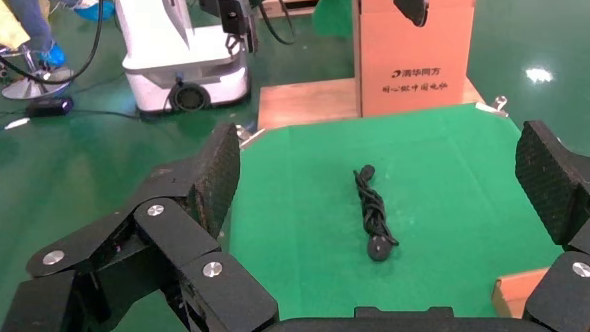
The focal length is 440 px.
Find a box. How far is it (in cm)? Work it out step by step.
Position in the image: (410, 58)
Edge pixels: (354, 32), (471, 29)
Apparent size = √((471 − 354)² + (32 − 29)²) = 117 px
Actual size ≈ 42.0 cm
Depth = focal length × actual size ÷ apparent size = 440 × 42.0 ÷ 117 = 157.9 cm
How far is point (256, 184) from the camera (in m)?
0.818
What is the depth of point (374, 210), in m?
0.745
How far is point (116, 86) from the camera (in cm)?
258.5
